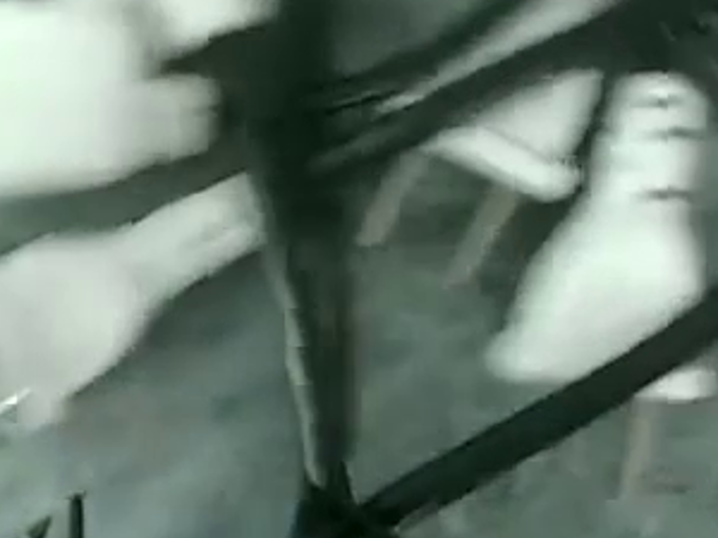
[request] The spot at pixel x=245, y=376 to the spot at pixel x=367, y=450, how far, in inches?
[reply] Between the spot at pixel x=245, y=376 and the spot at pixel x=367, y=450, the distance is 0.8 inches.
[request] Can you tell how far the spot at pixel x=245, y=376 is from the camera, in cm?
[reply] Seen from the camera, the spot at pixel x=245, y=376 lies at a depth of 14.1 centimetres.
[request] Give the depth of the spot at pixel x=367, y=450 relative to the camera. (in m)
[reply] The spot at pixel x=367, y=450 lies at roughly 0.147 metres from the camera.
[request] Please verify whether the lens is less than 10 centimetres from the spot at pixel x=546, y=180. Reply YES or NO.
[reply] NO.
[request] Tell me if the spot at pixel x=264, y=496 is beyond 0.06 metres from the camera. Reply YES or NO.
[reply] YES.
